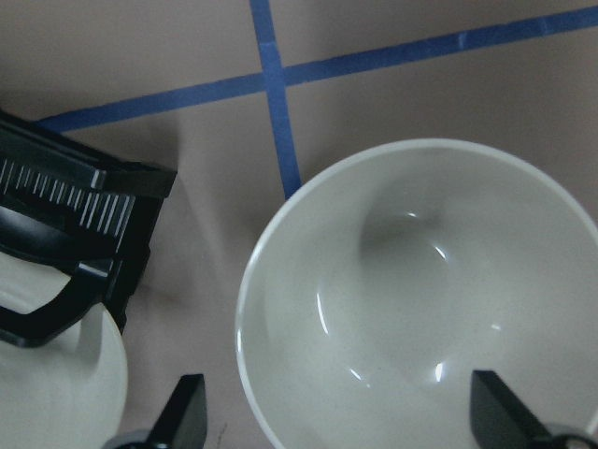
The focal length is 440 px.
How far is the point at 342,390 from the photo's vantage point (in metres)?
0.231

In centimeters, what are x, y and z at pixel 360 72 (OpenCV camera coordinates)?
(2.8, -7.8, 22.6)

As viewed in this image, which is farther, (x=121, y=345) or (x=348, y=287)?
(x=348, y=287)

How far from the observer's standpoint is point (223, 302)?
0.251 m

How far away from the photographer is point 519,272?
21.4 centimetres

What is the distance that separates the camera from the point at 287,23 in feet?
0.733

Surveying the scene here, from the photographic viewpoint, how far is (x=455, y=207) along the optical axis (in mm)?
215

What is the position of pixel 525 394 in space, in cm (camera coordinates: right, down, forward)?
(10.6, 8.2, 21.0)

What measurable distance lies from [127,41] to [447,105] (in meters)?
0.170

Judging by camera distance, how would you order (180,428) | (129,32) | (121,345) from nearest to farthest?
(180,428) → (121,345) → (129,32)

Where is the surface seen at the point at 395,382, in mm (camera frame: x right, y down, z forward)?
(49, 87, 241)

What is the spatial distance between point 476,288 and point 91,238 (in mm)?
204

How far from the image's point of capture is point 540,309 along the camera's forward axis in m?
0.209

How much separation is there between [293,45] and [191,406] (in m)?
0.179

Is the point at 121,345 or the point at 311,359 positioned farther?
the point at 311,359

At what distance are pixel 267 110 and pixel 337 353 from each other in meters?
0.136

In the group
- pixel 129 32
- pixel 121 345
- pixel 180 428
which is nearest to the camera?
pixel 180 428

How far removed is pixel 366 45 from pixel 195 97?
0.306 feet

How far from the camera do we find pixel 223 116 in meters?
0.233

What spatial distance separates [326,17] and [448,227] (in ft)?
0.411

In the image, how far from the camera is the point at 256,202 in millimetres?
240

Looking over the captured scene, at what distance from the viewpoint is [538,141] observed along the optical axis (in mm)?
229
